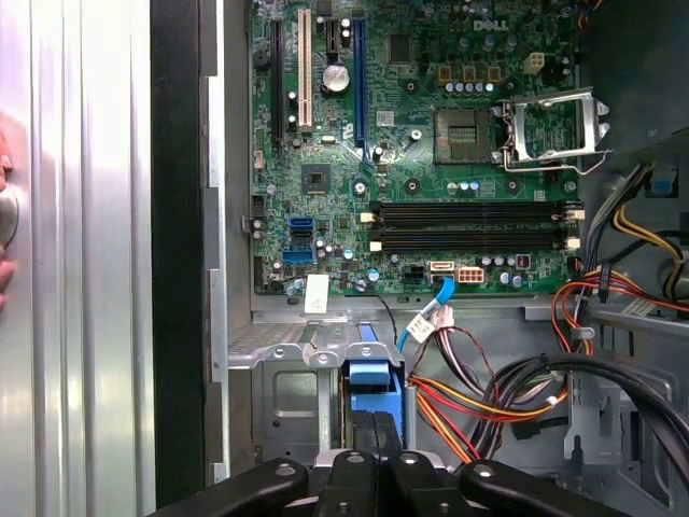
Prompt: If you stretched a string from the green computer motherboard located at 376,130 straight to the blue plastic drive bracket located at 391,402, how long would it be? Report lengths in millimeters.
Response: 212

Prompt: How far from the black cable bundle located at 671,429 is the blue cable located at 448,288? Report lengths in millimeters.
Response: 136

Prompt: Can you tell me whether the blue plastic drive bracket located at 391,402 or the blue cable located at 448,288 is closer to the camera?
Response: blue plastic drive bracket

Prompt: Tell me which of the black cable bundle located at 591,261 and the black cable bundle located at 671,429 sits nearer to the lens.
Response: black cable bundle located at 671,429

